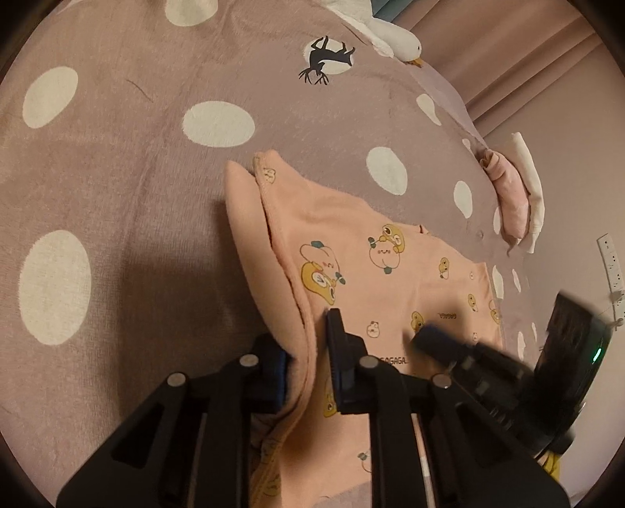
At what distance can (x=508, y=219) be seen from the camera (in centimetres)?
43.1

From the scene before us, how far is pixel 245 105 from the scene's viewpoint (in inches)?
7.54

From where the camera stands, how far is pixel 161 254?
0.392ft

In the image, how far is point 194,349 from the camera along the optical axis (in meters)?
0.11

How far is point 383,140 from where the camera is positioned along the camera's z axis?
0.886 ft

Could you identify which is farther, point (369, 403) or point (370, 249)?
point (370, 249)

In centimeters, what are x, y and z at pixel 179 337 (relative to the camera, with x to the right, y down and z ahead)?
(-7.1, 4.3, 10.8)

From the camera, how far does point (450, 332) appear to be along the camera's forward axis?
0.677 ft

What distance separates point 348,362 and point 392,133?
29.3 centimetres

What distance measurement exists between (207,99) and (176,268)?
16.3cm

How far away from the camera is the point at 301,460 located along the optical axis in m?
0.10

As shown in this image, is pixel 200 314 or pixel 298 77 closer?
pixel 200 314

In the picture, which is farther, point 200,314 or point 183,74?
point 183,74

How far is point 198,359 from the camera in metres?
0.11

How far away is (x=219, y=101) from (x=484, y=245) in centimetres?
46.8

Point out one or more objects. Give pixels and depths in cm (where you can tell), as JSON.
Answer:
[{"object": "wall socket", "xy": [611, 265]}, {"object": "mauve polka-dot blanket", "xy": [137, 156], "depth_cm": 12.8}]

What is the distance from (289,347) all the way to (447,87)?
1.11 metres

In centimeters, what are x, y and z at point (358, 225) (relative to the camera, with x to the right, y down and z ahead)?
(3.6, -2.5, 18.8)
